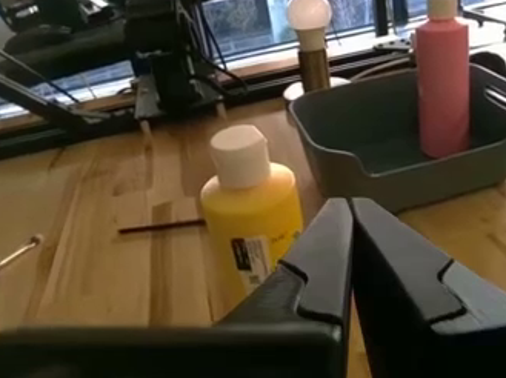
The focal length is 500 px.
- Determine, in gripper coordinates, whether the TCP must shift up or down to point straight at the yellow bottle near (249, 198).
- Down.
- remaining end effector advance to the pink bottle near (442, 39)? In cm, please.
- 36.5 centimeters.
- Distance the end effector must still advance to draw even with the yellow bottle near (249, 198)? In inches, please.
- 4.6 inches.
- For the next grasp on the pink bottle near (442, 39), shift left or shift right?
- Right.
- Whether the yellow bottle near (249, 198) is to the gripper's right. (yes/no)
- No.
